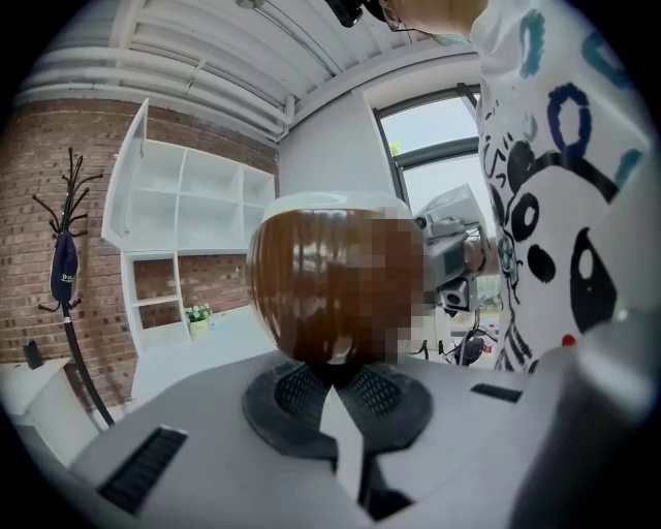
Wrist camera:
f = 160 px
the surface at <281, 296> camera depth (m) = 0.073
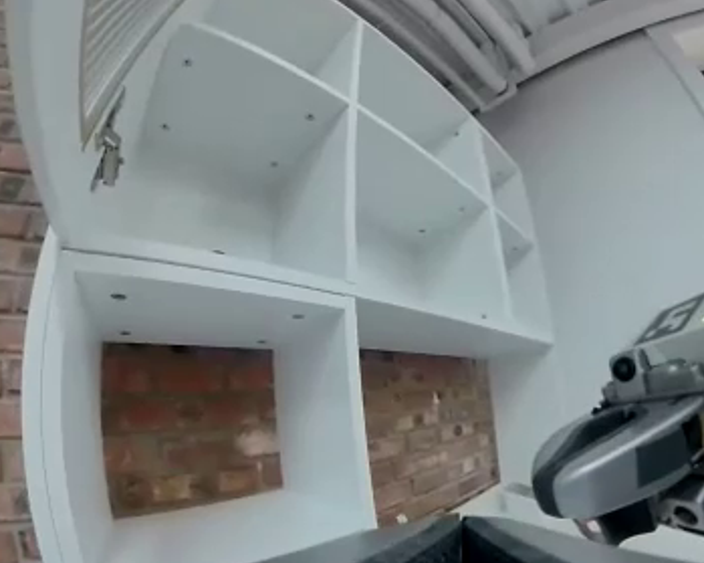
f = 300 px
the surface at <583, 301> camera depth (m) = 0.918
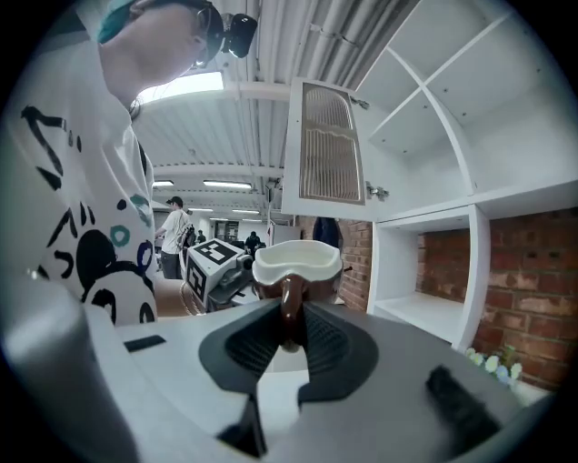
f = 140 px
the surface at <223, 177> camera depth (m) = 3.377
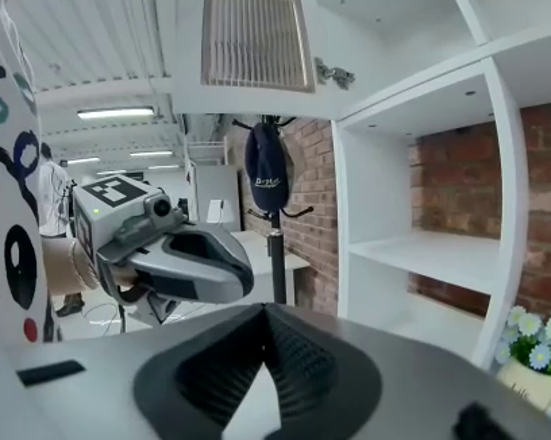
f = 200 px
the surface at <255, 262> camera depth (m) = 1.205
